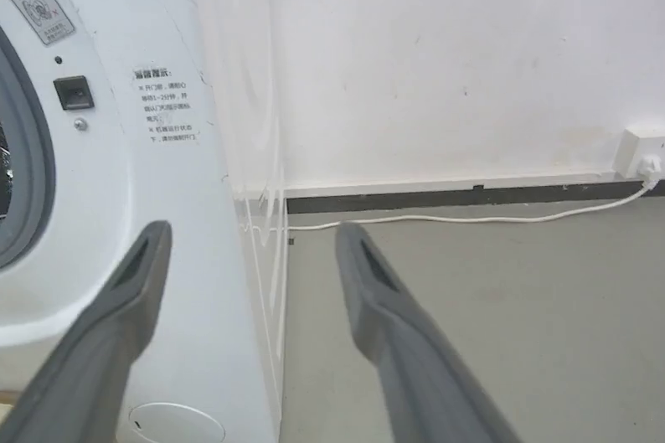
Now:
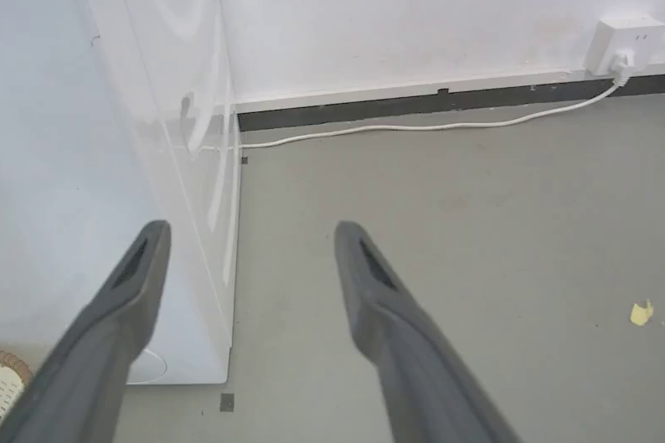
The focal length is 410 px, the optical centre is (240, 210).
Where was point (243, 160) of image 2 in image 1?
[290, 241]
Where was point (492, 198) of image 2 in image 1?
[528, 291]
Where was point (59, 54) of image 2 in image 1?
[198, 184]
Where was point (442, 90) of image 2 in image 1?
[477, 186]
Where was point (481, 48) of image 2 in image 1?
[513, 151]
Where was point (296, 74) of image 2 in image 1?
[341, 167]
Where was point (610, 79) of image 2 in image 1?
[639, 182]
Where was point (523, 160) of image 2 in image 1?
[558, 255]
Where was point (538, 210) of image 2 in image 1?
[574, 305]
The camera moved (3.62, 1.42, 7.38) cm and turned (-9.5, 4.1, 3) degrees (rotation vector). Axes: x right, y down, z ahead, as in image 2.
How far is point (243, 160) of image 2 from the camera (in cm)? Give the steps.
In image 1: (290, 241)
Lens distortion: small
With the camera's turn undone = (290, 241) rotated by (9.5, -4.1, -3) degrees = (260, 171)
Parallax in x = 260 - 243 = 17 px
Pixels from centre = 260 - 240 = 20 px
Depth = (focal length * move right - pixels from centre * move ahead) / parallax = (410 * 3.62 - 20 * 7.38) / 17 = (1484.2 - 147.6) / 17 = 1336.6 / 17 = 78.6 cm
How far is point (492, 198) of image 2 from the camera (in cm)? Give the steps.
In image 1: (528, 291)
Lens distortion: small
With the camera's turn undone = (528, 291) rotated by (9.5, -4.1, -3) degrees = (484, 206)
Parallax in x = 484 - 492 = -8 px, too small to triangulate
Depth by eye ~ 63.1 cm
